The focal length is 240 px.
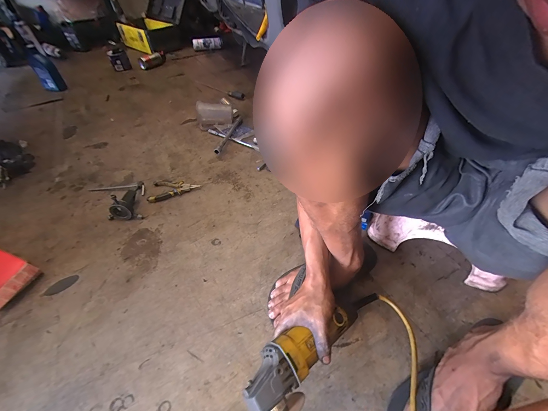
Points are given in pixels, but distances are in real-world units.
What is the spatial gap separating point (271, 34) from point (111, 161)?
29.67 inches

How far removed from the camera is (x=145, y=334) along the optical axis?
47.4cm

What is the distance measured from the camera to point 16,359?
0.455 m

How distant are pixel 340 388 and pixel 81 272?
0.609 metres

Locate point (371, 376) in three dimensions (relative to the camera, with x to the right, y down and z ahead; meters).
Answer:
(0.167, 0.295, 0.421)

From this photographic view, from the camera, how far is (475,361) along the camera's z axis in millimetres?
334

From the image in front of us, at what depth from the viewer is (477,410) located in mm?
332

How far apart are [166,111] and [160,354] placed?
107.0cm

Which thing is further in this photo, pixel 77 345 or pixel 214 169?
pixel 214 169

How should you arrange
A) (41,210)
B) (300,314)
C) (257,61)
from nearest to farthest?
(300,314) → (41,210) → (257,61)

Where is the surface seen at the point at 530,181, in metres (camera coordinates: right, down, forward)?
(0.240, -0.022, 0.229)

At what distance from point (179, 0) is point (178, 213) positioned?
211.0 cm

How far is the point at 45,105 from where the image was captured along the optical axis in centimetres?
148.1

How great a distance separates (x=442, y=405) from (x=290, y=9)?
108.4 cm

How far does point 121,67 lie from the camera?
1768mm

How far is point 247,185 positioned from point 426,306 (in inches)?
21.46

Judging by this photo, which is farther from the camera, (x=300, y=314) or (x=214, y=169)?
(x=214, y=169)

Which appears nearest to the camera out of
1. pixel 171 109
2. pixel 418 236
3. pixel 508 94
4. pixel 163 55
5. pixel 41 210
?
pixel 508 94

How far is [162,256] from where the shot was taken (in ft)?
1.957

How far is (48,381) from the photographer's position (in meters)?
0.428

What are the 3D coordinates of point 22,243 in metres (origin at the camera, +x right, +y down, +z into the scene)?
(-0.673, 0.103, 0.652)

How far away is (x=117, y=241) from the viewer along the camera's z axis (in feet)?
2.078

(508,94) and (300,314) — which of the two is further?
(300,314)
